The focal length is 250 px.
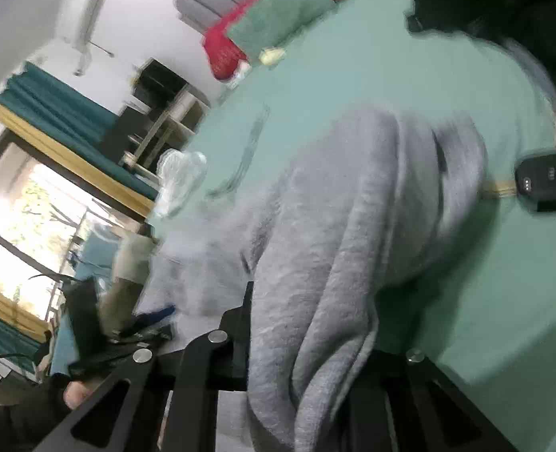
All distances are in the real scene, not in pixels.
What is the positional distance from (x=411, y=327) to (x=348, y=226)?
0.255 feet

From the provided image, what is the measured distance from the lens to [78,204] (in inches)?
111.38

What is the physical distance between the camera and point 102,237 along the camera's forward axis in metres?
1.120

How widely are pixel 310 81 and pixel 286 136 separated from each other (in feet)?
0.511

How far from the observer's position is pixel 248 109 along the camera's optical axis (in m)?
0.622

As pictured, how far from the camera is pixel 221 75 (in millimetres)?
1336

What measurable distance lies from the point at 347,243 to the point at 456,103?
0.175 meters

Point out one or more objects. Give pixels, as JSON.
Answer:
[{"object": "black key fob", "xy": [554, 181]}]

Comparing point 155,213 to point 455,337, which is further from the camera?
point 155,213

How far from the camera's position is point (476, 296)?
86 mm

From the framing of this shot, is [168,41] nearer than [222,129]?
No

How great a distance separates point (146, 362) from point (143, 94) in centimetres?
241.1

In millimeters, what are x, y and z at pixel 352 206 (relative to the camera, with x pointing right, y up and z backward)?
(26, 7, -82)

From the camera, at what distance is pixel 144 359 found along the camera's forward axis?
63 millimetres

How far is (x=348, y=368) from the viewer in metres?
0.062

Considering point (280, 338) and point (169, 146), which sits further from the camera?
point (169, 146)

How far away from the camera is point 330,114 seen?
278mm

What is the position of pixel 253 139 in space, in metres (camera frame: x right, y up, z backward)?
(-0.048, 0.167, -0.453)
